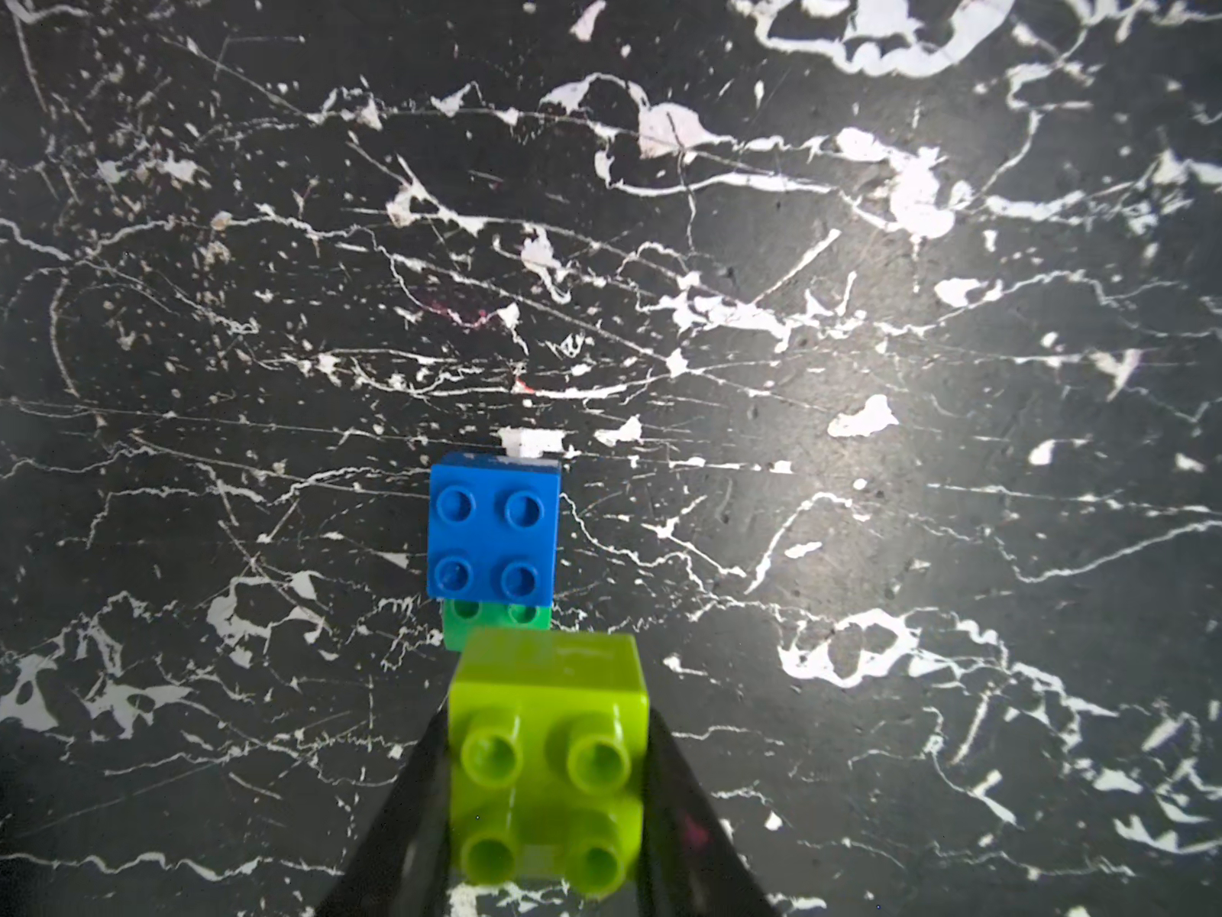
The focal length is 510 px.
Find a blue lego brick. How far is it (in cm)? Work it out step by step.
Pixel: (496, 494)
Opposite edges: (428, 524), (556, 533)
Span in the image = sqrt((556 - 428)**2 + (533 - 524)**2) = 128 px
True span ~ 3.1 cm
Depth = focal length * true span / span in the image = 510 * 3.1 / 128 = 12.4 cm
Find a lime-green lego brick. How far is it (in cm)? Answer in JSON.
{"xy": [546, 698], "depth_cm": 8.0}
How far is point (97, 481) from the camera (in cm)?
16.8
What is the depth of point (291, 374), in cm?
16.0
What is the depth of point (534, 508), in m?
0.12
